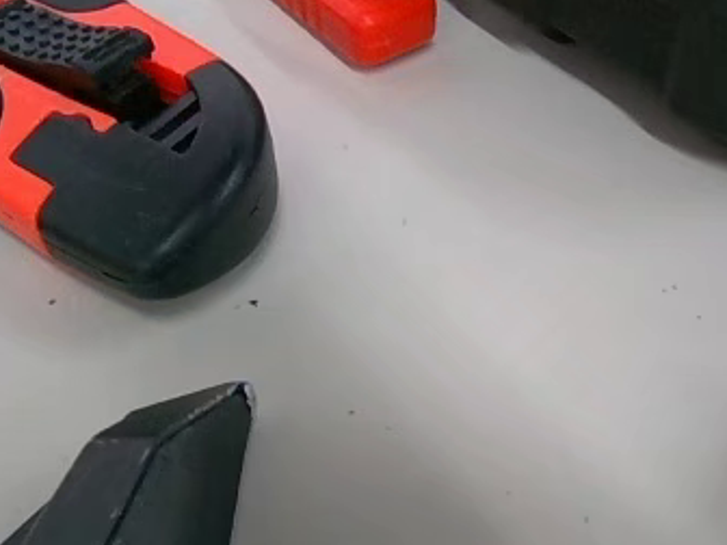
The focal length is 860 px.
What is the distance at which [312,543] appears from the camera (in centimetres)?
9.7

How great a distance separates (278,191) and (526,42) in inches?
2.16

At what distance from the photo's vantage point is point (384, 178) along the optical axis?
0.437 ft

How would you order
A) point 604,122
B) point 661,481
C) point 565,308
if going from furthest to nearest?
point 604,122 > point 565,308 > point 661,481

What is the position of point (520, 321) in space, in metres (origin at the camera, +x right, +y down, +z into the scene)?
(0.021, 0.007, 0.115)

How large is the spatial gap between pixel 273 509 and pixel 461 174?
0.059m

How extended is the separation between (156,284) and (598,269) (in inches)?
2.35

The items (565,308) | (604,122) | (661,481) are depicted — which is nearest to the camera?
(661,481)

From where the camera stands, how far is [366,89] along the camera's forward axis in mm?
147

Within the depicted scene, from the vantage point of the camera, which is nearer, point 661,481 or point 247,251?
point 661,481

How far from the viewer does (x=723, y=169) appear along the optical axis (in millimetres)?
131

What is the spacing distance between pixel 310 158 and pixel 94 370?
46 millimetres

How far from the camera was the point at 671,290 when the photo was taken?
0.382ft

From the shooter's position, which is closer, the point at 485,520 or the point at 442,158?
the point at 485,520

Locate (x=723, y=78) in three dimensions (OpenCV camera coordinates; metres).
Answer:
(0.051, -0.027, 0.118)

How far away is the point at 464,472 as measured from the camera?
10.2 centimetres

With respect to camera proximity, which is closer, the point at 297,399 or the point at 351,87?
the point at 297,399

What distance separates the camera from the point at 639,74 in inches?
5.16

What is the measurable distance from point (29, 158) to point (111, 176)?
13 millimetres

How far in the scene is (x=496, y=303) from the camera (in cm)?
11.6

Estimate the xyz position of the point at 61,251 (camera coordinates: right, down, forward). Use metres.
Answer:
(-0.038, -0.002, 0.115)

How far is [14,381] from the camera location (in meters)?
0.115

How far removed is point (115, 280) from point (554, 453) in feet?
0.193
